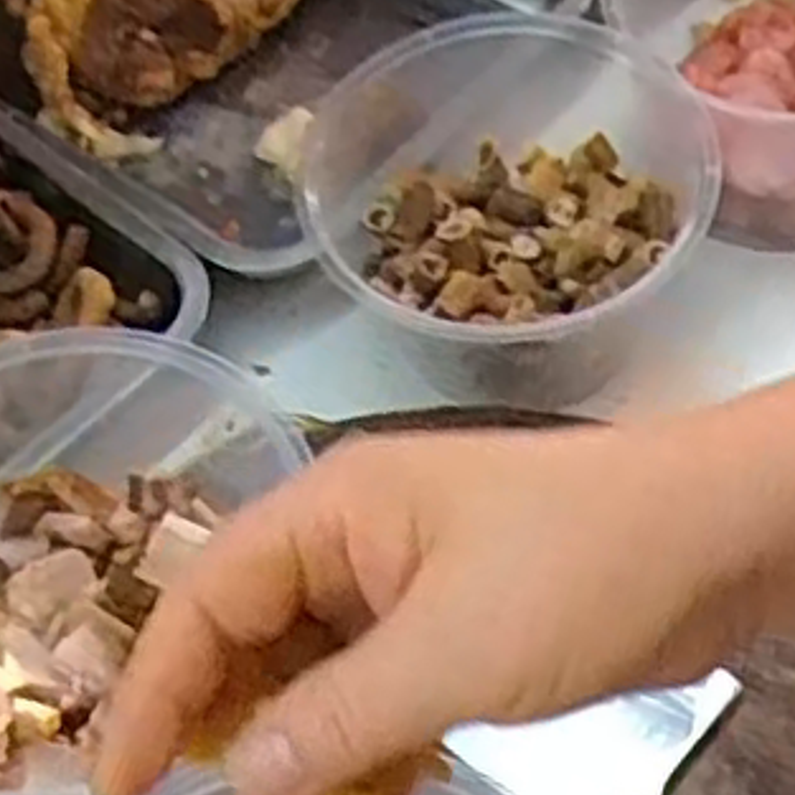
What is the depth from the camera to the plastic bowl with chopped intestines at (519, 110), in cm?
61.2
